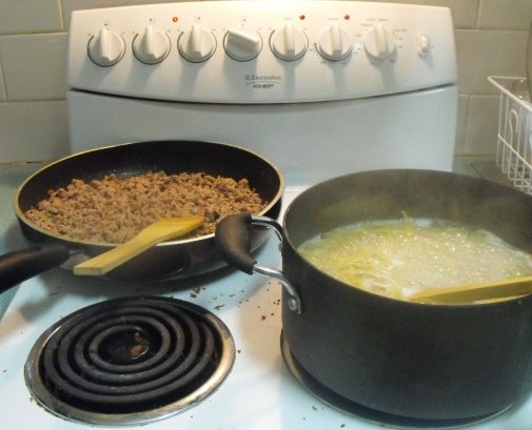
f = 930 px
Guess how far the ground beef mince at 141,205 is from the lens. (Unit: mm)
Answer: 1150mm.
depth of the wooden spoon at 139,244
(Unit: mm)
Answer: The camera is 1009mm from the wooden spoon at 139,244.
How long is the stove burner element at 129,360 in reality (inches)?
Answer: It comes to about 8.3in.
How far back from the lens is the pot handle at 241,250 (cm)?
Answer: About 90.2cm from the camera.
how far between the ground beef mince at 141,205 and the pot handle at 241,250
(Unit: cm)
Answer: 28.3cm
